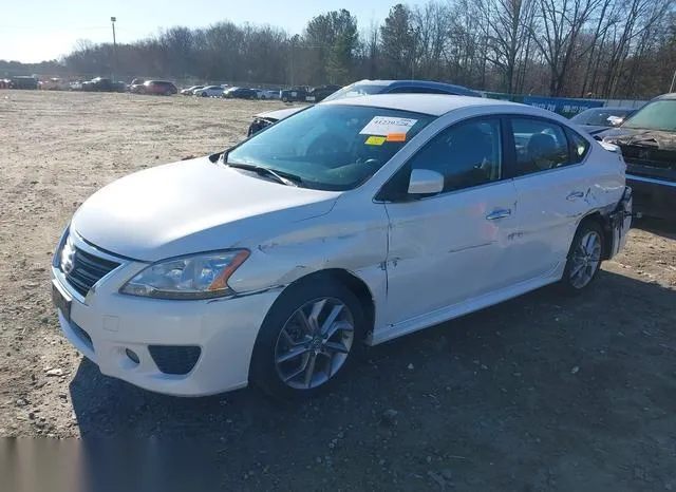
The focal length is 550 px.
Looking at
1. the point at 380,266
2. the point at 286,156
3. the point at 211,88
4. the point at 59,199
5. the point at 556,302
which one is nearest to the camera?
the point at 380,266

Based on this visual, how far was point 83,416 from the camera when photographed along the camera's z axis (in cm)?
298

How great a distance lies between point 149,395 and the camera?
319 cm

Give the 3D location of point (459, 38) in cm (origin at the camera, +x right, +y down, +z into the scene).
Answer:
(1651, -2809, 7400)

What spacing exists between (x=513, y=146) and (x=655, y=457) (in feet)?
7.53

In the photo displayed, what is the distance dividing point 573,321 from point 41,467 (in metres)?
3.92

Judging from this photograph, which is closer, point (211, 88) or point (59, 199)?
point (59, 199)

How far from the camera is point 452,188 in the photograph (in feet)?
12.1

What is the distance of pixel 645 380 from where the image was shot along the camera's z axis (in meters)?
3.72

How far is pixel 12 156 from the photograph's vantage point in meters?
11.2

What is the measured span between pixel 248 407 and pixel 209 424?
255mm

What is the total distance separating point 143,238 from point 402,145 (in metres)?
1.70

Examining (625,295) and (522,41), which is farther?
(522,41)

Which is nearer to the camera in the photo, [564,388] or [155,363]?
[155,363]

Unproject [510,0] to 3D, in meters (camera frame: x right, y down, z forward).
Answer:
(18.71, -26.61, 59.25)

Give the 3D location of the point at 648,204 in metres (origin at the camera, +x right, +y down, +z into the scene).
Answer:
(4.14, -0.56, 7.31)

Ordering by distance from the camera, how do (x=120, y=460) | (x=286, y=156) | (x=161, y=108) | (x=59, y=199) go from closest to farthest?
(x=120, y=460), (x=286, y=156), (x=59, y=199), (x=161, y=108)

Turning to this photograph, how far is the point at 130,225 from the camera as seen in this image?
9.74 ft

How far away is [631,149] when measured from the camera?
25.3ft

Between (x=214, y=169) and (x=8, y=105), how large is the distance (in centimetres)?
2856

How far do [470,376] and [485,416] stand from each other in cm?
43

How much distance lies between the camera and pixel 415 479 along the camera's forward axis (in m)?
2.67

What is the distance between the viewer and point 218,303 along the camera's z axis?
106 inches
